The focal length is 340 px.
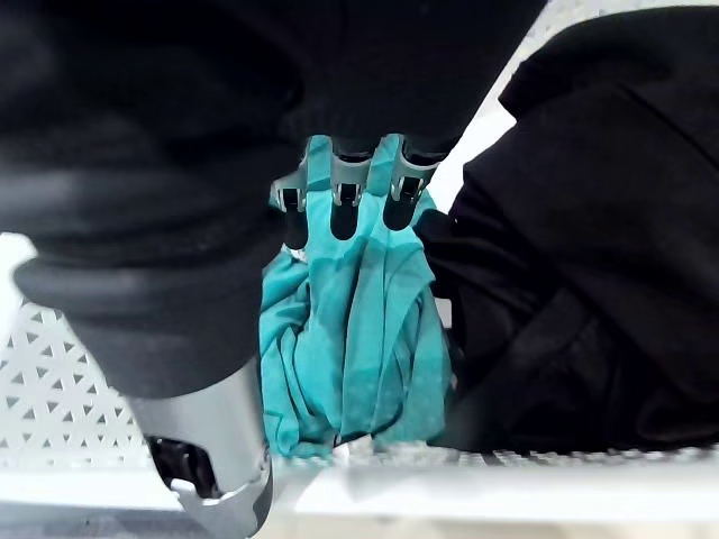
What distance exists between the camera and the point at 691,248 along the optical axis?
130 mm

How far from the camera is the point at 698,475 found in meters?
0.115

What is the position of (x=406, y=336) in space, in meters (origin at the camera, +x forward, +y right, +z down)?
(0.185, 0.031, 0.029)

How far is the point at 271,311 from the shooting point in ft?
0.723

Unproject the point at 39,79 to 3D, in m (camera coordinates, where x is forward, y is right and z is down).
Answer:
(0.032, -0.030, -0.020)

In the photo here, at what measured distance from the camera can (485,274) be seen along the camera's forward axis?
0.178 m

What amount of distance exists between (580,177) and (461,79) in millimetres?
127

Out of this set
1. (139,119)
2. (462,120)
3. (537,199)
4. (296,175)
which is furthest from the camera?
(537,199)

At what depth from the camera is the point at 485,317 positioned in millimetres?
174

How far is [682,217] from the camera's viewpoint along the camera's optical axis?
132mm

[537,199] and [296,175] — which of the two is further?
[537,199]

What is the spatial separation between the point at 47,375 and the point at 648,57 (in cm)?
31.8

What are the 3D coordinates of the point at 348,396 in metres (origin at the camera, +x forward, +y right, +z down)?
(0.179, 0.000, 0.060)

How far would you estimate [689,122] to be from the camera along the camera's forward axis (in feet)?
0.435

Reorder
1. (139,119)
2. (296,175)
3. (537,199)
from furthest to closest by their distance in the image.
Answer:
(537,199) → (296,175) → (139,119)

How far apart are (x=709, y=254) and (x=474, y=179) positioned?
10.2 centimetres

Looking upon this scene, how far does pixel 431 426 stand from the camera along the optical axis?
17.7 centimetres

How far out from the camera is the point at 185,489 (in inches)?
2.72

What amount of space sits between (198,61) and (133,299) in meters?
0.032

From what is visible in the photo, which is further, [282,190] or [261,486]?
[282,190]

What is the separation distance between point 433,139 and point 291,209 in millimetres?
75

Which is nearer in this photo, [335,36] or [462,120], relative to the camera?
[335,36]

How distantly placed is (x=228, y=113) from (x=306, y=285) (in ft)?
0.567
